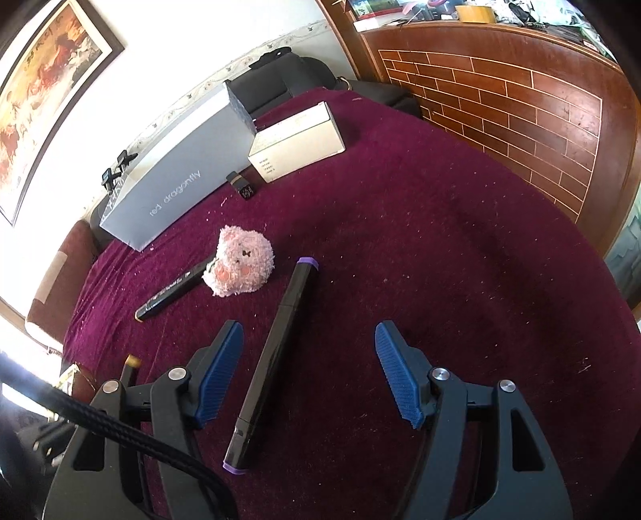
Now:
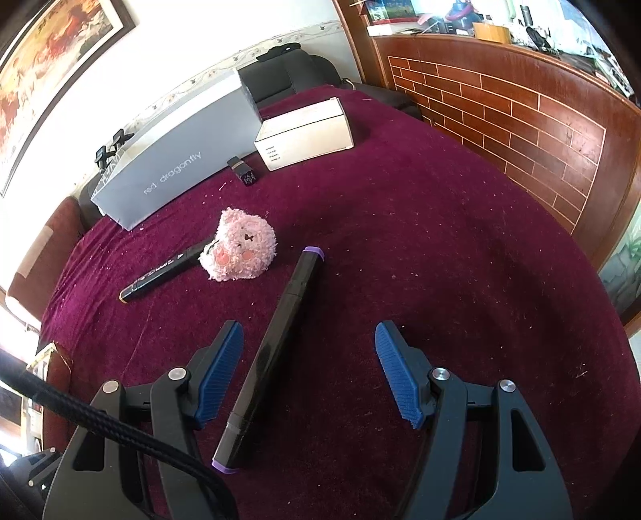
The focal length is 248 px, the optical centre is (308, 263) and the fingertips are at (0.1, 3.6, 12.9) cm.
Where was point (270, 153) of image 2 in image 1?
[264, 165]
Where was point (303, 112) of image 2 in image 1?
[294, 120]
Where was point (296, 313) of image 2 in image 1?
[293, 323]
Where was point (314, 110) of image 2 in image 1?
[304, 117]
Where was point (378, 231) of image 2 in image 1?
[371, 234]
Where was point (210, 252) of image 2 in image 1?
[212, 270]
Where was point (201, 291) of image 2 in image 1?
[209, 306]
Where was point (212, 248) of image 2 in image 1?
[213, 266]
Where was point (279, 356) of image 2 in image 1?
[280, 362]
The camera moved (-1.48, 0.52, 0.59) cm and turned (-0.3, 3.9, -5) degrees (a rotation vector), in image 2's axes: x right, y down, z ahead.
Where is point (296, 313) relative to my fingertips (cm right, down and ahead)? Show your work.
Same point in image 1: (293, 323)
Lens distortion: small
Without the rotation = (293, 323) rotated by (0.3, -3.9, 5) degrees = (271, 320)
Shift in x = 271 - 296 = -25 px
Pixels from centre = 271 - 308 = -37 px
Depth = (focal length * move right - pixels from centre * move ahead) / shift = (248 * (-1.48) - (-37) * 0.59) / (-25) = (-367.04 - (-21.83)) / (-25) = -345.21 / (-25) = 13.8 cm
Right of the camera = (x - centre x) * depth / focal length = (296 - 308) * 13.8 / 248 = -0.7 cm
Down from the camera = (y - centre y) * depth / focal length = (313 - 263) * 13.8 / 248 = 2.8 cm
From the fingertips = (right, down, depth) - fingertips = (-0.7, 2.8, 13.8) - (0.1, 3.6, 12.9) = (-0.8, -0.8, 0.9) cm
Is that point where the fingertips would close? maybe
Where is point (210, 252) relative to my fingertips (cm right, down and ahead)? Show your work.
Same point in image 1: (212, 270)
Lens distortion: small
Without the rotation = (212, 270) rotated by (0.3, -3.9, 5) degrees = (192, 259)
Shift in x = 192 - 210 = -18 px
Pixels from centre = 192 - 308 = -116 px
Depth = (focal length * move right - pixels from centre * move ahead) / shift = (248 * (-1.48) - (-116) * 0.59) / (-18) = (-367.04 - (-68.44)) / (-18) = -298.6 / (-18) = 16.6 cm
Right of the camera ~ -6.9 cm
Down from the camera ~ -0.8 cm
From the fingertips = (right, down, depth) - fingertips = (-6.9, -0.8, 16.6) - (0.1, 3.6, 12.9) = (-7.0, -4.4, 3.7) cm
Is that point where the fingertips would close? no
